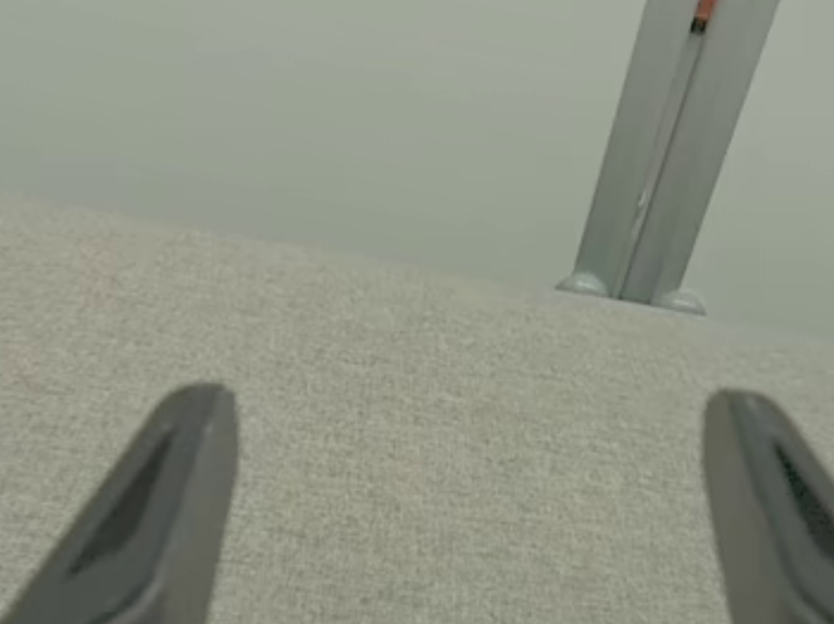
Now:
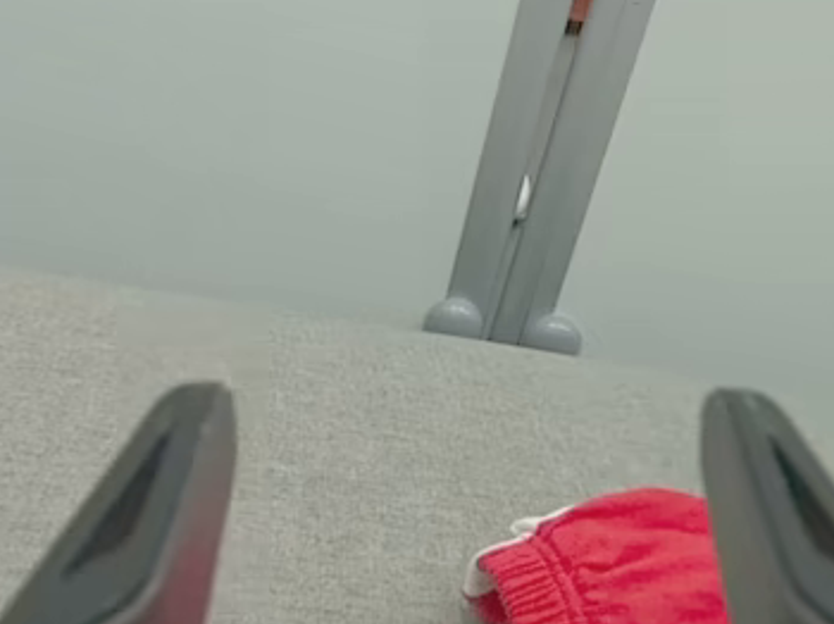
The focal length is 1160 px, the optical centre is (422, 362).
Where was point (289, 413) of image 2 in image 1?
[453, 352]
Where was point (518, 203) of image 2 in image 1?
[648, 173]
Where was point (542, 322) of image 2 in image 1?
[667, 294]
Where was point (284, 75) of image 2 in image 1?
[421, 55]
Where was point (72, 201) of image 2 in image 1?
[215, 178]
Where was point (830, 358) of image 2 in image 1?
out of view
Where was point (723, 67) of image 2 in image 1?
out of view
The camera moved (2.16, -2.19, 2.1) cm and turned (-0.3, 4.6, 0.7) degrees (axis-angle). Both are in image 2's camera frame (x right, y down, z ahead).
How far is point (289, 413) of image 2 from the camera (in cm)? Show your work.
Same point in image 1: (453, 352)
Lens distortion: small
Without the rotation = (453, 352) rotated by (0.3, -4.6, -0.7) degrees = (360, 346)
Disparity in x = 360 − 289 = 71 px
Pixels from centre = 360 − 422 = -62 px
Depth = (focal length × move right − pixels from centre × move ahead) / disparity = (1160 × 2.16 − (-62) × 2.1) / 71 = (2505.6 − (-130.2)) / 71 = 2635.8 / 71 = 37.1 cm
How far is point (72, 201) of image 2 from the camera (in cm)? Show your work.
Same point in image 1: (215, 178)
Lens distortion: small
Without the rotation = (215, 178) rotated by (0.3, -4.6, -0.7) degrees = (115, 172)
Disparity in x = 115 − 72 = 43 px
Pixels from centre = 115 − 422 = -307 px
Depth = (focal length × move right − pixels from centre × move ahead) / disparity = (1160 × 2.16 − (-307) × 2.1) / 43 = (2505.6 − (-644.7)) / 43 = 3150.3 / 43 = 73.3 cm
